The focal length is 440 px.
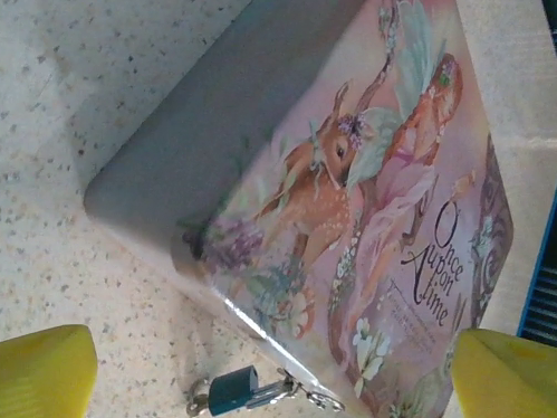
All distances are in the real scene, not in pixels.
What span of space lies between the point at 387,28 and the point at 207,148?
86 mm

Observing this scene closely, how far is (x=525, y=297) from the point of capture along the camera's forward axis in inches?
27.95

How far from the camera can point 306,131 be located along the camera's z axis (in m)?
0.14

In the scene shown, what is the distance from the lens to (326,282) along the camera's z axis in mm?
167

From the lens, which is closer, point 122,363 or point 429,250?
point 122,363

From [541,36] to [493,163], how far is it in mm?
413

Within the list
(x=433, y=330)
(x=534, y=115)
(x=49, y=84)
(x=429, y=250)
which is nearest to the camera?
(x=49, y=84)

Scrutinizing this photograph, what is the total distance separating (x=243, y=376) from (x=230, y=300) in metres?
0.11

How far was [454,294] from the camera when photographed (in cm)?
26.3

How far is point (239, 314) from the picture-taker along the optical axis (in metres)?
0.14

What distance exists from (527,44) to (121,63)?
53.6 cm

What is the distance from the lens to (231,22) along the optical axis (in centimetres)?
21.7

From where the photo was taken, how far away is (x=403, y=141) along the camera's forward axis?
0.19 metres

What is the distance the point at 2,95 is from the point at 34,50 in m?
0.02

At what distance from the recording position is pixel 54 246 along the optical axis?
175 mm

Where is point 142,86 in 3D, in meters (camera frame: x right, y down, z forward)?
(-0.061, -0.055, 0.190)

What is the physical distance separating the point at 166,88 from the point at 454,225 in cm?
17.1

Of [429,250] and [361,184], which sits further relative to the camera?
[429,250]

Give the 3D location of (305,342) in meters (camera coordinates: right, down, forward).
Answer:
(0.010, 0.049, 0.164)

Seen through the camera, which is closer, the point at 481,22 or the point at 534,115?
the point at 481,22

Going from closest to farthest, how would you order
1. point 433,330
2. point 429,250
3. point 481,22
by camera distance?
point 429,250 → point 433,330 → point 481,22

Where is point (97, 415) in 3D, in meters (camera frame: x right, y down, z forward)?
(-0.085, 0.096, 0.203)

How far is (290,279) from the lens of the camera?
15.2cm
